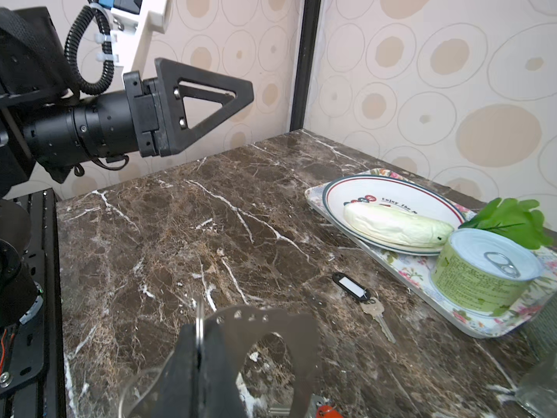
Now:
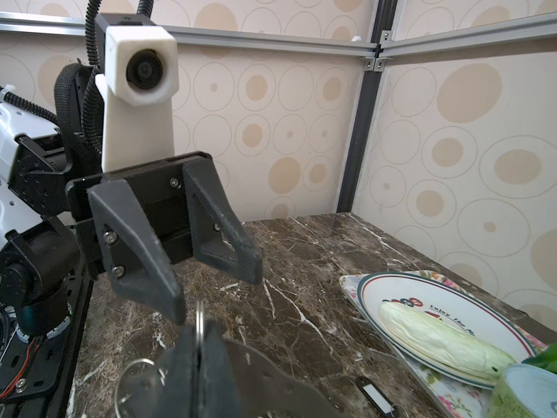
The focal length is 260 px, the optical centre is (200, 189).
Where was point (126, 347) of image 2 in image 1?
[113, 308]
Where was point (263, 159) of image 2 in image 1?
hidden
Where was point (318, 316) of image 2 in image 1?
[291, 230]
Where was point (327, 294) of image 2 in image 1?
[296, 209]
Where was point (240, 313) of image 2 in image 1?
[220, 245]
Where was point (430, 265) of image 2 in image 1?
[376, 163]
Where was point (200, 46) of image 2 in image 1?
out of view
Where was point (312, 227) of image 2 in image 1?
[271, 150]
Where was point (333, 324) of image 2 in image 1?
[305, 234]
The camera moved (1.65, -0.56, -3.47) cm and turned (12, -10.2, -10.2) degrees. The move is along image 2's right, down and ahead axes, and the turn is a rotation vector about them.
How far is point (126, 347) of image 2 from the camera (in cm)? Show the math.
In image 1: (113, 308)
Lens distortion: small, but non-square pixels can throw off triangulation
Depth: about 35.8 cm
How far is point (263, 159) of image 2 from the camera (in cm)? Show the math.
In image 1: hidden, so can't triangulate
Depth: about 73.3 cm
